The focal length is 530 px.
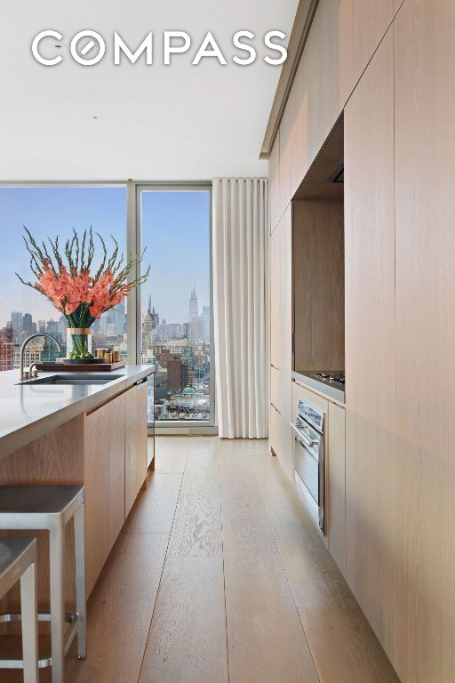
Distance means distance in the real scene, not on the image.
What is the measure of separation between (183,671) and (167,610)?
37 cm

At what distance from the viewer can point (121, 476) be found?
2553mm

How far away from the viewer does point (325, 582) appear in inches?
86.5

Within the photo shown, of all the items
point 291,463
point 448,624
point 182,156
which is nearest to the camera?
point 448,624

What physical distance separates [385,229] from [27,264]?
4.61 metres

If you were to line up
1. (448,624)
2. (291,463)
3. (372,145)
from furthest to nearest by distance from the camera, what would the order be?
(291,463)
(372,145)
(448,624)

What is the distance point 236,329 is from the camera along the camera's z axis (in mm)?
5242

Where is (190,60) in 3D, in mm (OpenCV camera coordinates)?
(-218, -1654, 3152)

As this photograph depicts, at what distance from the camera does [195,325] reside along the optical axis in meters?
5.49

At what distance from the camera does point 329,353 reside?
129 inches

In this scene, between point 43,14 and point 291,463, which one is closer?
point 43,14

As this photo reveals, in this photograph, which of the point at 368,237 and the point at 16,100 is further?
the point at 16,100

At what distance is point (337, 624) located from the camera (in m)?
1.86

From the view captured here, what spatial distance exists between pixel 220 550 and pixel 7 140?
3604mm

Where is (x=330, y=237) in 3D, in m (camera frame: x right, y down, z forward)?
(0.63, -0.64, 3.28)

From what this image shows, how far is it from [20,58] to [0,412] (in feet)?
8.57

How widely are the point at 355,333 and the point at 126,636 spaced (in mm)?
1289

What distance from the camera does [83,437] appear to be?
1812 mm

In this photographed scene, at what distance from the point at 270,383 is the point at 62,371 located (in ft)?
6.32

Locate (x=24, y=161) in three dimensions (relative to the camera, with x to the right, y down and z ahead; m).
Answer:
(-1.81, -1.61, 4.77)

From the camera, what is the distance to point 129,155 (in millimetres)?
4613

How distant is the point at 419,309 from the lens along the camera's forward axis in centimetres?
126
